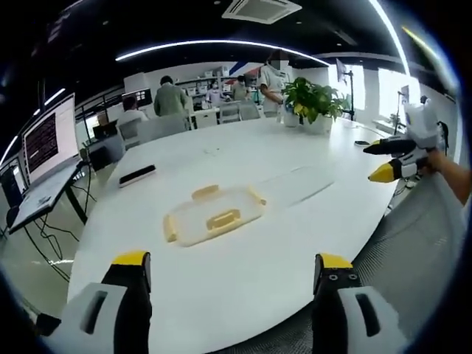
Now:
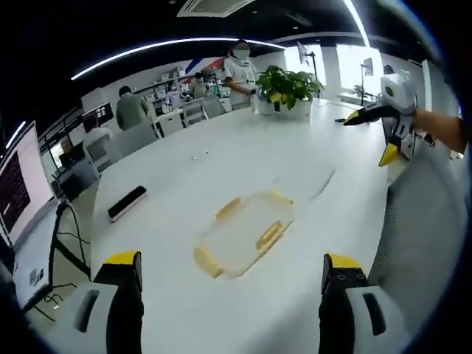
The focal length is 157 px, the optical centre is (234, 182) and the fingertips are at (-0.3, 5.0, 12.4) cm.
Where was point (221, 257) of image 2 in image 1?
[181, 228]
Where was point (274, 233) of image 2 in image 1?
[230, 220]
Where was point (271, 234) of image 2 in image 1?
[224, 220]
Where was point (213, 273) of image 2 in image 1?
[167, 237]
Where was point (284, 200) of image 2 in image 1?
[256, 197]
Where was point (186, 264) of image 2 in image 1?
[155, 226]
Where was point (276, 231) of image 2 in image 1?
[231, 218]
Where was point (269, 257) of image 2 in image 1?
[218, 240]
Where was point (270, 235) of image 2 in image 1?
[223, 220]
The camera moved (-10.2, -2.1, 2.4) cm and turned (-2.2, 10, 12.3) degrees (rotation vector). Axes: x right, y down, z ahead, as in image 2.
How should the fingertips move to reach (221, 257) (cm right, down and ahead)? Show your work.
Same point in image 1: (181, 228)
Lens distortion: small
Corrected for the turn = (181, 228) rotated by (2.2, -10, -12.3) degrees = (161, 238)
Parallax in x = 161 - 221 = -60 px
Pixels from centre = 161 - 234 = -73 px
Depth = (focal length * move right - pixels from centre * move ahead) / parallax = (157 * (-10.2) - (-73) * 2.4) / (-60) = (-1601.4 - (-175.2)) / (-60) = -1426.2 / (-60) = 23.8 cm
Right of the camera ~ -2.1 cm
Down from the camera ~ 12.5 cm
From the fingertips = (right, down, depth) - fingertips = (-2.1, 12.5, 23.8) - (-0.3, 5.0, 12.4) = (-1.8, 7.5, 11.4) cm
Between the fingers? no
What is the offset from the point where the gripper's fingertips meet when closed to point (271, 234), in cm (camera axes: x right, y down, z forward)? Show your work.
Same point in image 1: (224, 220)
Lens distortion: small
Corrected for the turn = (224, 220) rotated by (2.2, -10, -12.3) degrees = (204, 219)
Parallax in x = 204 - 271 = -67 px
Pixels from centre = 204 - 234 = -30 px
Depth = (focal length * move right - pixels from centre * move ahead) / parallax = (157 * (-10.2) - (-30) * 2.4) / (-67) = (-1601.4 - (-72)) / (-67) = -1529.4 / (-67) = 22.8 cm
Right of the camera ~ 5.7 cm
Down from the camera ~ 8.1 cm
From the fingertips = (right, down, depth) - fingertips = (5.7, 8.1, 22.8) - (-0.3, 5.0, 12.4) = (6.0, 3.1, 10.4) cm
Between the fingers? no
